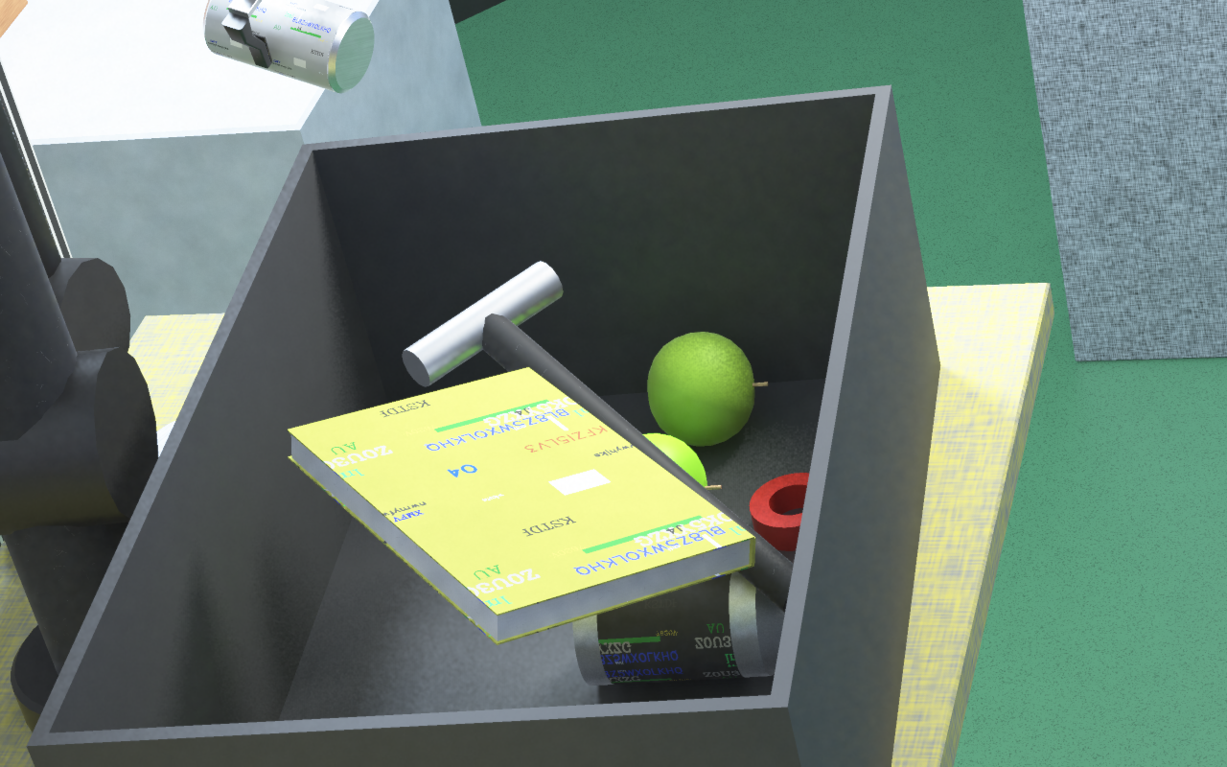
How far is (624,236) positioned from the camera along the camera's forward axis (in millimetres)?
2055

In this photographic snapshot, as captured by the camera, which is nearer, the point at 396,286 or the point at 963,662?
the point at 963,662

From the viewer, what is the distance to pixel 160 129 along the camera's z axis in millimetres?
2857

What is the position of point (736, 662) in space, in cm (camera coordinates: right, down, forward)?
(7.3, 16.5, 181.8)

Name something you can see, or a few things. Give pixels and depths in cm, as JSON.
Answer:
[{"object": "book", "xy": [519, 503], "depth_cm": 173.2}]

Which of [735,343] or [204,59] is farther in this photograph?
[204,59]

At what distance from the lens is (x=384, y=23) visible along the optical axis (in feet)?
9.876

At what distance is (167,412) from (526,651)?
445 millimetres

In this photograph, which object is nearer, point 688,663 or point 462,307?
point 688,663

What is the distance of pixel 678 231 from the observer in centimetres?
204.6

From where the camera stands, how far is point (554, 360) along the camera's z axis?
6.205 ft

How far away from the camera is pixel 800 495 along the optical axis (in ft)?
6.479

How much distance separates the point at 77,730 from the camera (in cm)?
162.3

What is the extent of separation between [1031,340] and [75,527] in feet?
2.171

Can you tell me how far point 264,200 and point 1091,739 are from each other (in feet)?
3.138

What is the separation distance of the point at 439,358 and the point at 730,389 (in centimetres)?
22.3

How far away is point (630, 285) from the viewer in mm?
2077

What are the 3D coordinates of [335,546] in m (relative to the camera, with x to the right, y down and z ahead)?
(-0.184, 0.108, 2.039)
